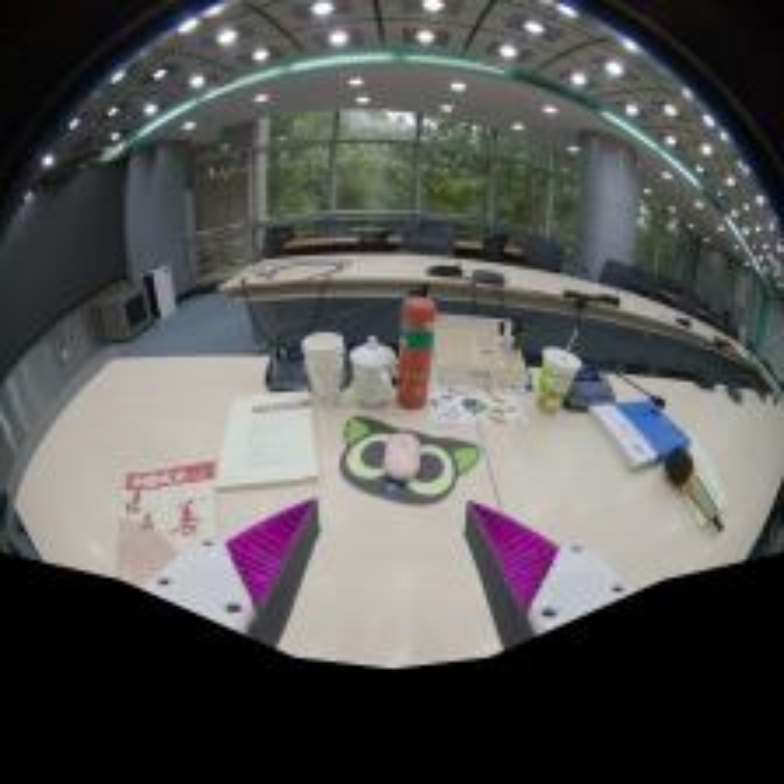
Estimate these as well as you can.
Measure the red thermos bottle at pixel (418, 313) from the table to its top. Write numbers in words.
Nine inches
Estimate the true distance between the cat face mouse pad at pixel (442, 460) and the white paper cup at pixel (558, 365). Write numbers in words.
Twelve inches
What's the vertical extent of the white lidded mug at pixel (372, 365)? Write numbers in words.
Five inches
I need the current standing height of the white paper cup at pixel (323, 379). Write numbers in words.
Three inches
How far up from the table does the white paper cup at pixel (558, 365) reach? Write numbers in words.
Five inches
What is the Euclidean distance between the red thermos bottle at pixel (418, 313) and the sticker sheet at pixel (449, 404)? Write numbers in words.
Nine inches
